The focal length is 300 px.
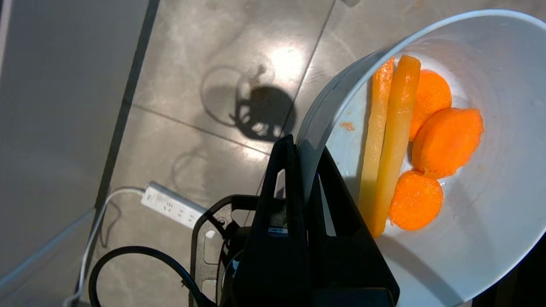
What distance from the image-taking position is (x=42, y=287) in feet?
1.856

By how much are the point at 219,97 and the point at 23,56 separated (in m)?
0.424

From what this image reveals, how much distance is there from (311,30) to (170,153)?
1.507 ft

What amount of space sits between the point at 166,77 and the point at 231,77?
156mm

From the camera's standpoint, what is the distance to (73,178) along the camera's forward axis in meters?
0.545

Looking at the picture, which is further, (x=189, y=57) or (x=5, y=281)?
(x=189, y=57)

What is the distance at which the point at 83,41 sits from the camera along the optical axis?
43.1 centimetres

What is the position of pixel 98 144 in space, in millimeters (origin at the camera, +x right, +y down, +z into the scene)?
(-349, -18, 592)

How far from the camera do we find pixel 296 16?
2.277 ft

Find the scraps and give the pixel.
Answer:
[396,143]

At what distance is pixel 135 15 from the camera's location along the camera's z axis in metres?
0.555

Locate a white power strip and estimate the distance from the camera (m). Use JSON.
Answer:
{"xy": [172, 205], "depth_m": 0.761}

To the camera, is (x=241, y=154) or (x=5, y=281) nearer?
(x=5, y=281)

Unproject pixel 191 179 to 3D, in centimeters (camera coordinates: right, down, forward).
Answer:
(-21.3, 7.0, 77.9)

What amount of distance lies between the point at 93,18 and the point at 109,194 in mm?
491

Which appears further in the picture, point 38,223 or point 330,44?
point 330,44

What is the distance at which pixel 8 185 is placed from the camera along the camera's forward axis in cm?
38.2

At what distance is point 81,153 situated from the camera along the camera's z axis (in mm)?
539

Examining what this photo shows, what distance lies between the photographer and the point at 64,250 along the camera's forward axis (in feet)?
1.967
